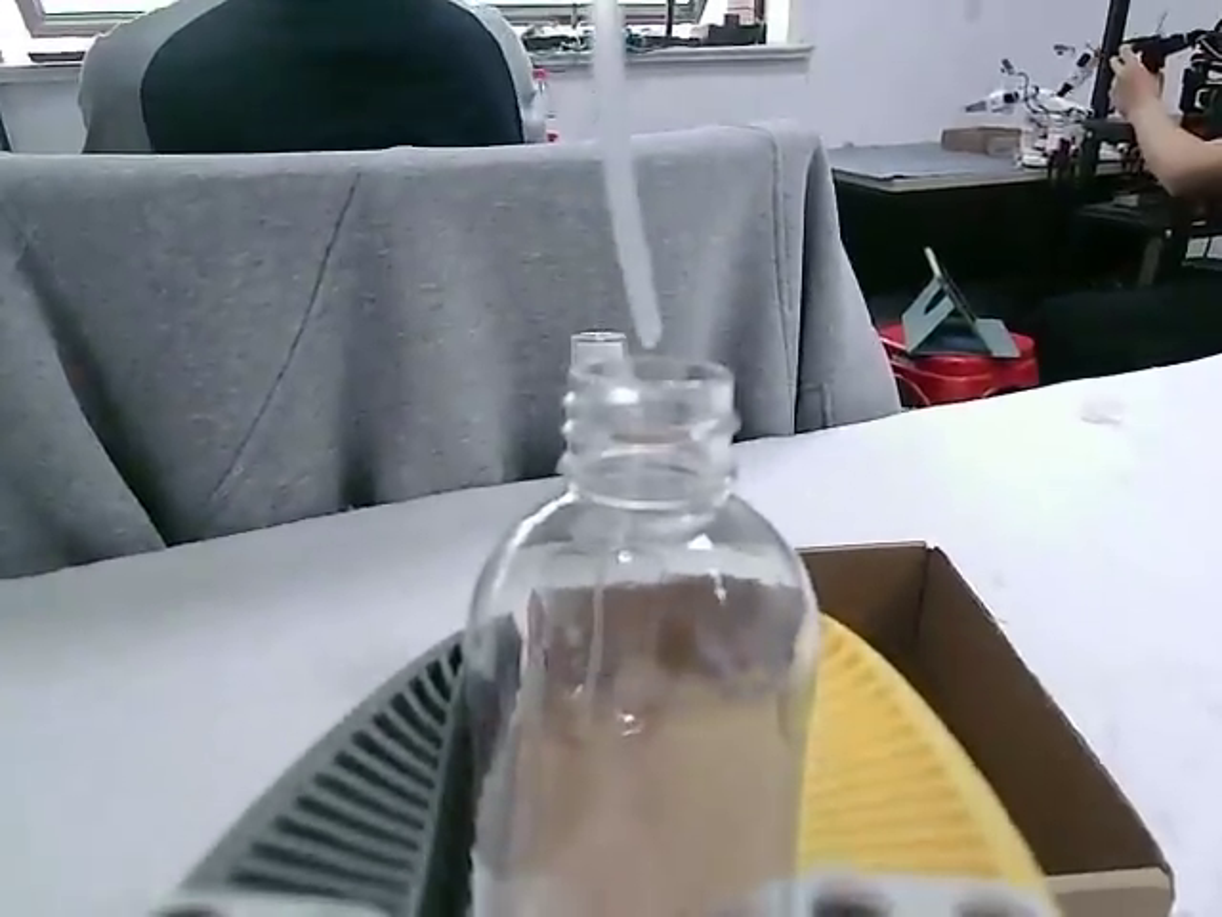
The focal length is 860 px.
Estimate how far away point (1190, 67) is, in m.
1.600
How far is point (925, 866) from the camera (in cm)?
7.9
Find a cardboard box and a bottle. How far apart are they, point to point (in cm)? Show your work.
Cardboard box: pixel (898, 593), depth: about 33.4 cm
Bottle: pixel (642, 639), depth: about 9.2 cm
Offset across the image: about 11.2 cm
Depth offset = 33.4 - 9.2 = 24.2 cm
Total distance = sqrt(offset across the image^2 + depth offset^2) = sqrt(11.2^2 + 24.2^2) = 26.7 cm
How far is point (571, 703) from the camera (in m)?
0.094
